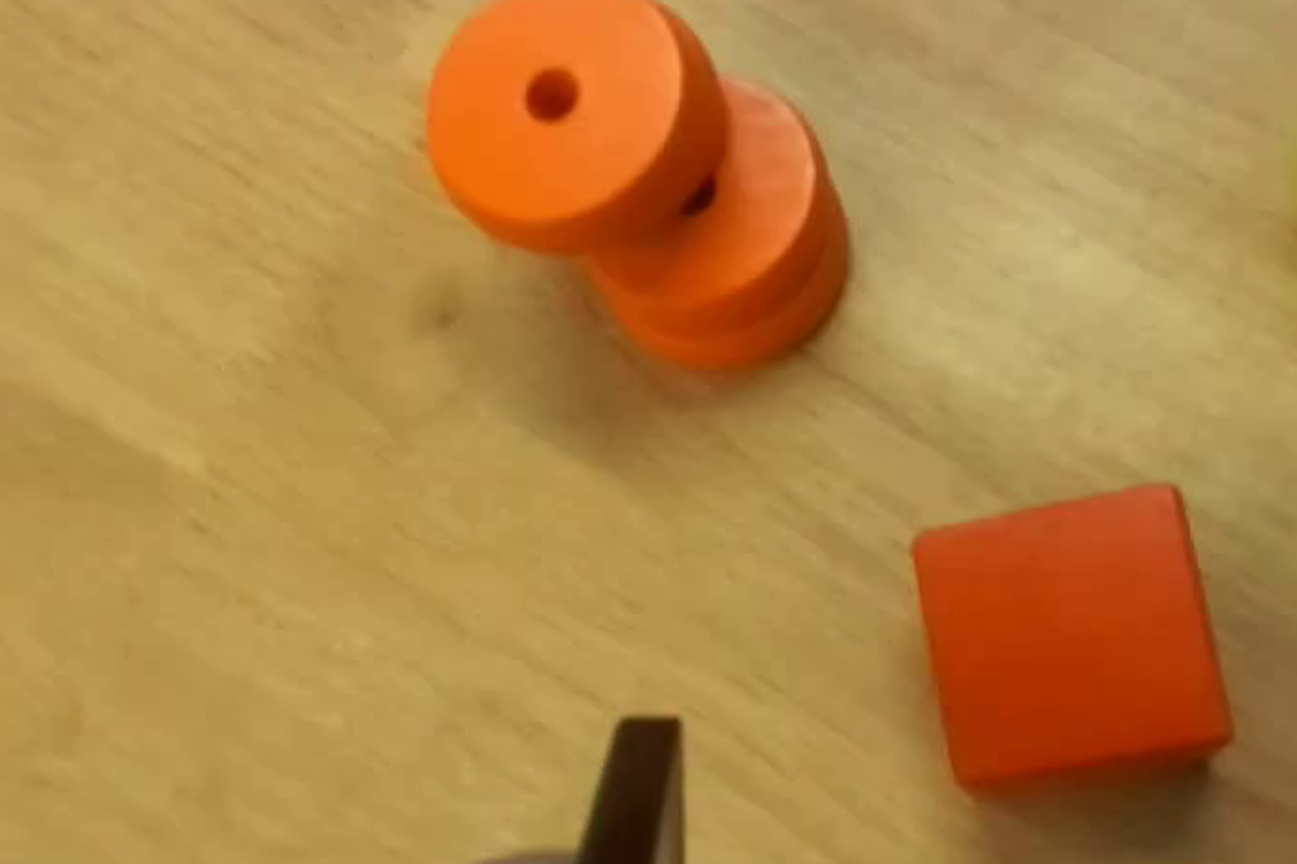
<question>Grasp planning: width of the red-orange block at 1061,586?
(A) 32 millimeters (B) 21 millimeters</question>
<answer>A</answer>
